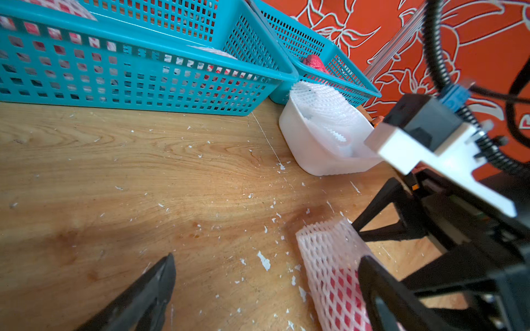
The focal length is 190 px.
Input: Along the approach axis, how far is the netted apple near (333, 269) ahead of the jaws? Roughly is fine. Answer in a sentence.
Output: The axial distance from the jaws to the netted apple near (333, 269) is 6 centimetres.
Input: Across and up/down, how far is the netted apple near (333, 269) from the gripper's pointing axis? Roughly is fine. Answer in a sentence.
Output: The in-plane displacement from the gripper axis to the netted apple near (333, 269) amounts to 7 centimetres right and 9 centimetres down.
